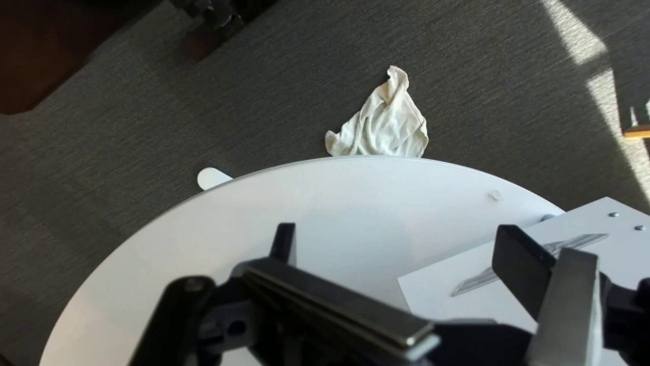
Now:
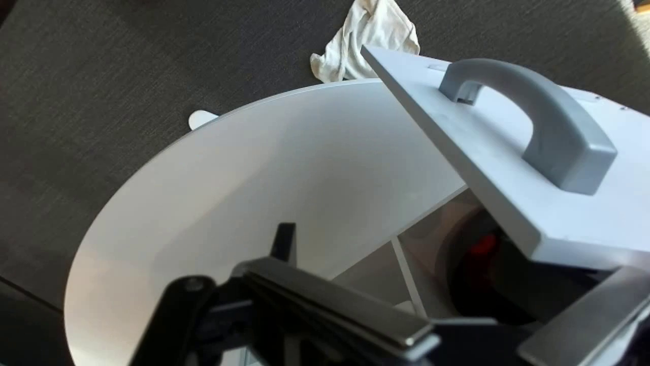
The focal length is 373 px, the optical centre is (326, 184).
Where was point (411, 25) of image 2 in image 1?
[422, 119]
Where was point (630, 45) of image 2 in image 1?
[618, 164]
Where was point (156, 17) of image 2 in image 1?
[189, 77]
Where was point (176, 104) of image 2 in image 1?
[189, 159]
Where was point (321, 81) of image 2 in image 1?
[334, 156]
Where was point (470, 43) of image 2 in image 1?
[475, 142]
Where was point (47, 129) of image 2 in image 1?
[54, 164]
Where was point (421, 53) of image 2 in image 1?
[429, 144]
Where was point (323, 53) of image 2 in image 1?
[338, 131]
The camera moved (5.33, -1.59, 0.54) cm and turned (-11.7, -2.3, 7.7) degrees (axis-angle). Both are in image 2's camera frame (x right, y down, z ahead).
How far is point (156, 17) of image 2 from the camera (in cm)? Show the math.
In image 1: (189, 77)
Lens distortion: small
Without the rotation = (189, 77) rotated by (11.7, 2.3, -7.7) degrees = (177, 11)
Parallax in x = 177 - 156 = 21 px
Pixels from centre = 177 - 326 = -149 px
Depth = (focal length * move right - pixels from centre * move ahead) / parallax = (373 * 5.33 - (-149) * 0.54) / 21 = (1988.09 - (-80.46)) / 21 = 2068.55 / 21 = 98.5 cm
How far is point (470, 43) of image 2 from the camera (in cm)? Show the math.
In image 1: (475, 142)
Lens distortion: small
Without the rotation = (475, 142) rotated by (11.7, 2.3, -7.7) degrees = (488, 38)
Parallax in x = 488 - 470 = 18 px
Pixels from centre = 488 - 326 = 162 px
Depth = (focal length * move right - pixels from centre * move ahead) / parallax = (373 * 5.33 - 162 * 0.54) / 18 = (1988.09 - 87.48) / 18 = 1900.61 / 18 = 105.6 cm
